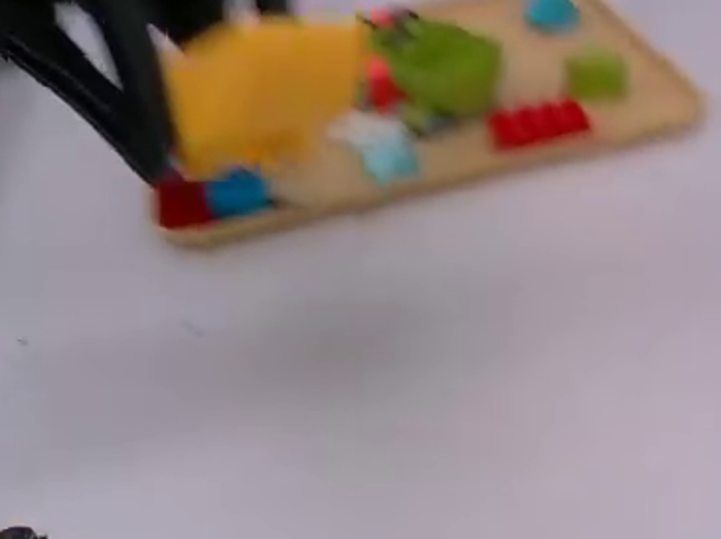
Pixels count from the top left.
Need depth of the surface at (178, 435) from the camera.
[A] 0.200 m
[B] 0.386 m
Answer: B
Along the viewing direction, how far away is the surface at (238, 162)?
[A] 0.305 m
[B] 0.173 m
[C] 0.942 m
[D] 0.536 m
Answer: B
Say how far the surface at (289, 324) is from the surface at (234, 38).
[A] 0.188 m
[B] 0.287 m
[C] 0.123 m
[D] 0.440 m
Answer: B
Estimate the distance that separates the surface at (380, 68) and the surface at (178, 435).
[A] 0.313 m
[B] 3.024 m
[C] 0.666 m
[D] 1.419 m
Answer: A
